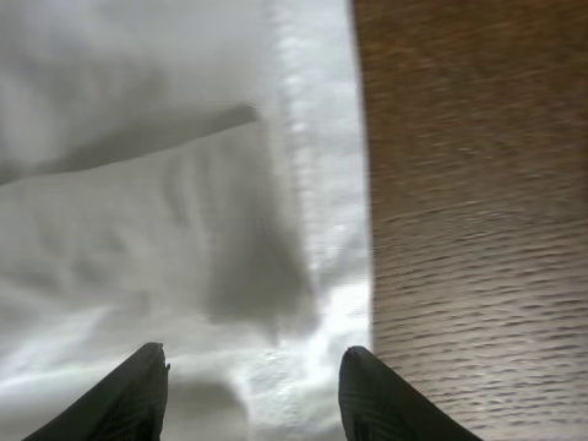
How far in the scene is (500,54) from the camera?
11.0 centimetres

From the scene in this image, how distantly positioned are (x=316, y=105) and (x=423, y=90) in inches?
1.13

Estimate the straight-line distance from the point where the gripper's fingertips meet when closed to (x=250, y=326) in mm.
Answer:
30

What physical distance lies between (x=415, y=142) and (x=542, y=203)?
1.56 inches

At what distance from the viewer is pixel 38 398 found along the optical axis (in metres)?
0.127

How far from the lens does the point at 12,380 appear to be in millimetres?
126

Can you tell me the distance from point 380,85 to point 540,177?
0.051 m

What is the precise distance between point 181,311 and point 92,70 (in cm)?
7.7

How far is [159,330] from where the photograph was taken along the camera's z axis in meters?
0.123

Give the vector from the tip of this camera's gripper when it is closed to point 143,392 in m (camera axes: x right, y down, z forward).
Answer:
(-0.019, -0.001, -0.020)

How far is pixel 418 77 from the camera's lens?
0.362 feet

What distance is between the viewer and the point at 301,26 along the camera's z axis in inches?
4.22

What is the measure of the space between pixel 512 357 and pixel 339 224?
67mm

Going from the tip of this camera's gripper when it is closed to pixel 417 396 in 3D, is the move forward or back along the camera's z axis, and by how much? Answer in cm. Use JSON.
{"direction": "back", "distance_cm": 2.4}

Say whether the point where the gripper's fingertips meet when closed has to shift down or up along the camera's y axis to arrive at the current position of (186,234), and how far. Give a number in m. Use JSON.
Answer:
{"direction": "up", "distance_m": 0.030}

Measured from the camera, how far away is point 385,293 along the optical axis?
0.123m

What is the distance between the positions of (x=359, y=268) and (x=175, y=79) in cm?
7.7

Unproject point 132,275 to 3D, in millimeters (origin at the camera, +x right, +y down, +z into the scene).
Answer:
(-50, 17, 120)

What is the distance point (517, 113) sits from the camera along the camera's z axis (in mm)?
113

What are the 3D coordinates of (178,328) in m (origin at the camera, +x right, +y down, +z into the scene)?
(-0.037, 0.035, 0.123)

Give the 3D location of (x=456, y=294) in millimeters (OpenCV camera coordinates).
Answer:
(48, 22, 123)

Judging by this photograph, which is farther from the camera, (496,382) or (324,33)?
(496,382)

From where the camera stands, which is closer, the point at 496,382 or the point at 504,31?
the point at 504,31

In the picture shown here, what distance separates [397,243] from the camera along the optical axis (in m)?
0.120
